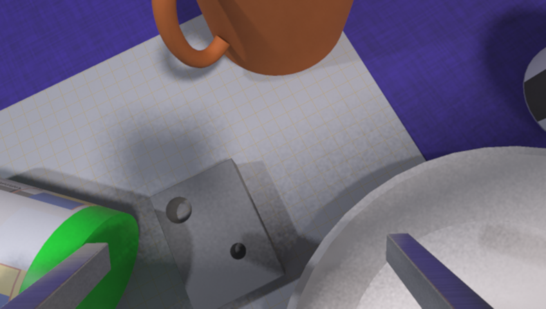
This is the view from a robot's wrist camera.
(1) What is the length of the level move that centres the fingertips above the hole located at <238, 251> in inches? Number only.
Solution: 0.5
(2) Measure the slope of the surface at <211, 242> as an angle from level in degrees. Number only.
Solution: 0
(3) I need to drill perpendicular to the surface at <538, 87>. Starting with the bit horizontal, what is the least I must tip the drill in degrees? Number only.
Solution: 0
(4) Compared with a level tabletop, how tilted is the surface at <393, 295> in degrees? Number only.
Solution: 0
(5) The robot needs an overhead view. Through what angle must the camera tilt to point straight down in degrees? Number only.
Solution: 13
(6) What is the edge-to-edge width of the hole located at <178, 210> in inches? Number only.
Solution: 0.6
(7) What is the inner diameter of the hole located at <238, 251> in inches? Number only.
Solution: 0.4
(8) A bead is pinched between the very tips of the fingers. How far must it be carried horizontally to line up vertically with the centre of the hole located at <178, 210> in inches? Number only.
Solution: 1.9
